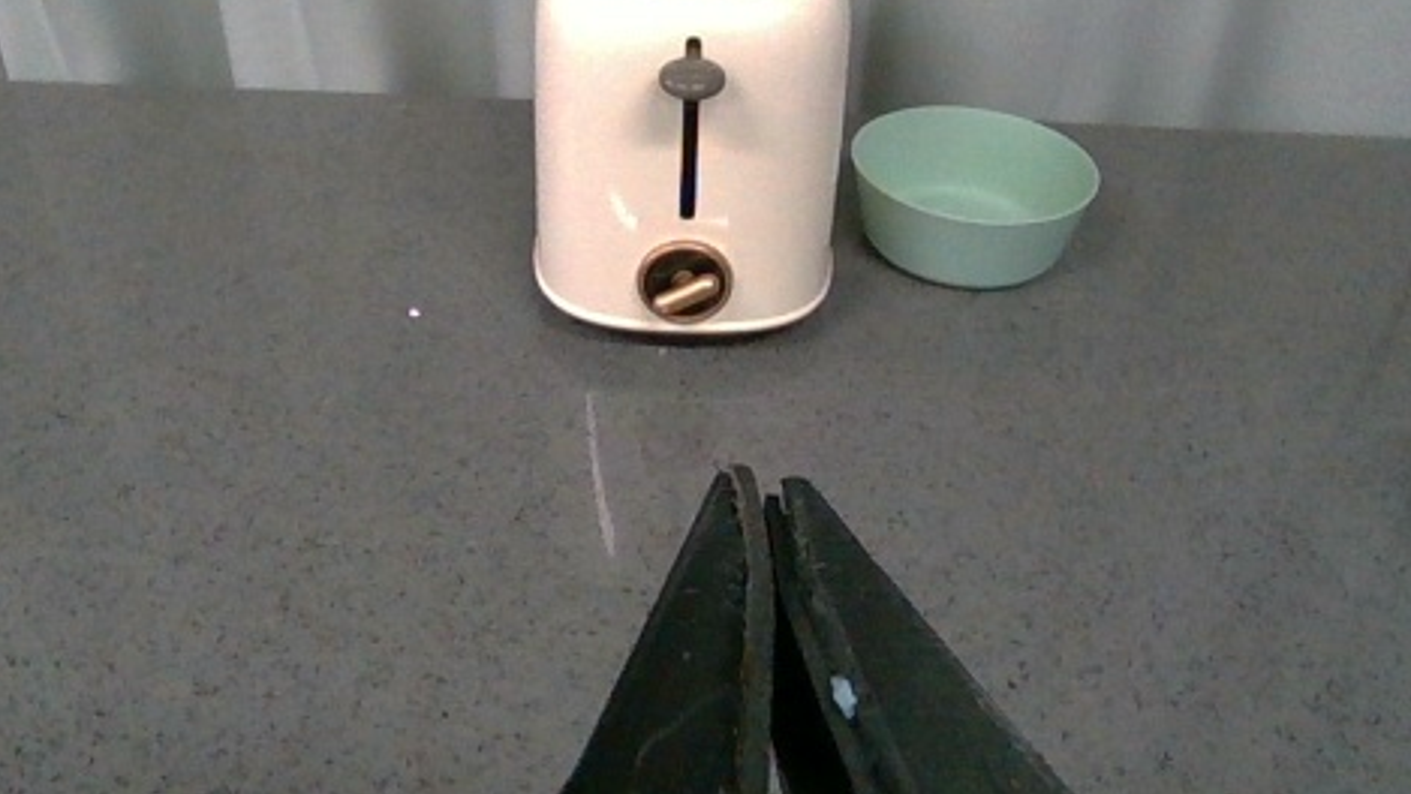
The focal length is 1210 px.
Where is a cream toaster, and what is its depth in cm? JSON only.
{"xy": [690, 67], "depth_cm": 43.4}
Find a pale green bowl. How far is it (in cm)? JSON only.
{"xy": [979, 193], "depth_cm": 64.9}
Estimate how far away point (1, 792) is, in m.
0.34
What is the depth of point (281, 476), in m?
0.46
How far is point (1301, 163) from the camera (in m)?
0.71
